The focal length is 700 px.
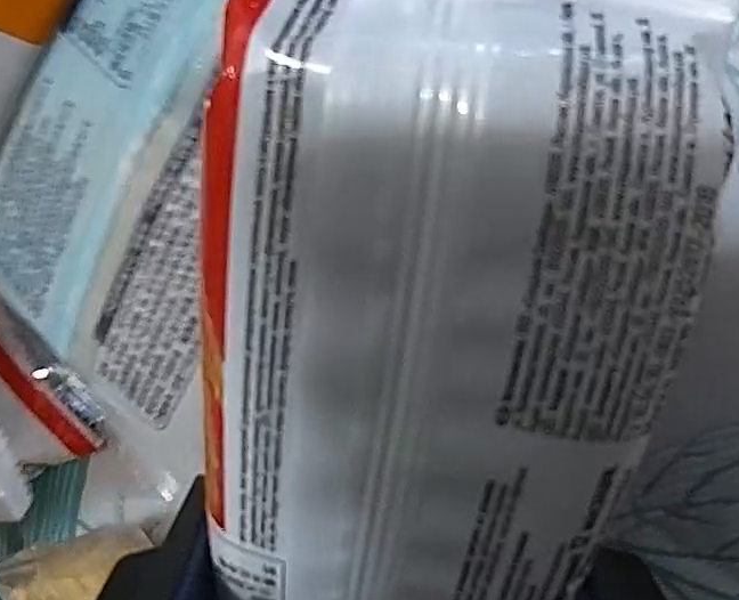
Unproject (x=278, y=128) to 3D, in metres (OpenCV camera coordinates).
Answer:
(-0.008, -0.016, 0.063)

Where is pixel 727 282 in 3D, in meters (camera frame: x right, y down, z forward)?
(0.068, -0.004, 0.122)

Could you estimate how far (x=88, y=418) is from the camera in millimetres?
194

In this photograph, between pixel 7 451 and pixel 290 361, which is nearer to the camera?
pixel 290 361

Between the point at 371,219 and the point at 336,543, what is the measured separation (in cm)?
4.0

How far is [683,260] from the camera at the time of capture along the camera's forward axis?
6.2 centimetres

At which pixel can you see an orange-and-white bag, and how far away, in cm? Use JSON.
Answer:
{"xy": [13, 5], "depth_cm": 12.9}

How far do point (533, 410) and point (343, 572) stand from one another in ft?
0.11

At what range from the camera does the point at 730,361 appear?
124 millimetres

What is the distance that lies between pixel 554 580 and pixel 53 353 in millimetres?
135

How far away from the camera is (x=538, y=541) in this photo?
7.6cm

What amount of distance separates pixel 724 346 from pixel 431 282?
0.09 m

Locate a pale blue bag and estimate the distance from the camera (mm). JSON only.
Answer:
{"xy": [98, 96], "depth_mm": 136}

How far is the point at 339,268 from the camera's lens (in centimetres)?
6.6

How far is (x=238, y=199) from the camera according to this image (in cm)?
6.7

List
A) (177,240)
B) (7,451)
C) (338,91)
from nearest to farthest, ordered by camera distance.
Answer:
(338,91) → (177,240) → (7,451)

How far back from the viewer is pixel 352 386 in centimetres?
7.1

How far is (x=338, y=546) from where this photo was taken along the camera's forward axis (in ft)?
0.27
